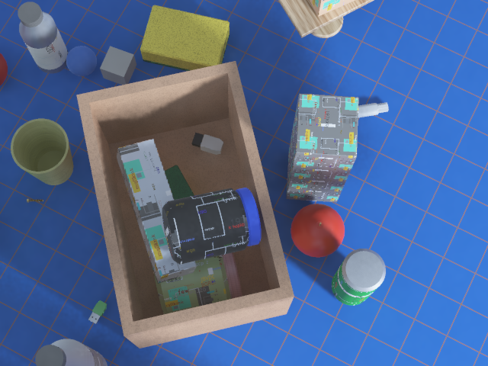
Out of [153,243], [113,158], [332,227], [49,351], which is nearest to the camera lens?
[49,351]

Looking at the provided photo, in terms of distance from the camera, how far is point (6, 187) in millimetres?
1238

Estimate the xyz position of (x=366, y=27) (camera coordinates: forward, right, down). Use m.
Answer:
(1.306, 0.179, -0.228)

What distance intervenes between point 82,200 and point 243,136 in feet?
0.92

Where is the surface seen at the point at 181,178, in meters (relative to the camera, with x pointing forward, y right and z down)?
(1.206, -0.085, -0.006)

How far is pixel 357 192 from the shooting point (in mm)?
1240

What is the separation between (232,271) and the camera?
1.12m

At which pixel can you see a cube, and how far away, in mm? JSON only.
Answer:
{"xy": [118, 65], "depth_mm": 1248}

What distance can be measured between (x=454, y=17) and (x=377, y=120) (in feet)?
0.66

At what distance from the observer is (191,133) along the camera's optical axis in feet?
4.13

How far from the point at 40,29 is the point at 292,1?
1.107 feet

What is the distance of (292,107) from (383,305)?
12.03 inches

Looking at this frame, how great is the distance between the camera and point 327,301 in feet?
3.94

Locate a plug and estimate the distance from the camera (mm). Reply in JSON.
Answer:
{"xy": [372, 109], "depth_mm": 1260}

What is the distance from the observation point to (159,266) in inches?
42.39

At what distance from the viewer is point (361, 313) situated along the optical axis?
1196 millimetres

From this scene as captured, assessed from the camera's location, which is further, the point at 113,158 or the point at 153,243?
the point at 113,158

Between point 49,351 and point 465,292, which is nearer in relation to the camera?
point 49,351

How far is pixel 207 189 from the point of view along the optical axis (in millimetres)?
1237
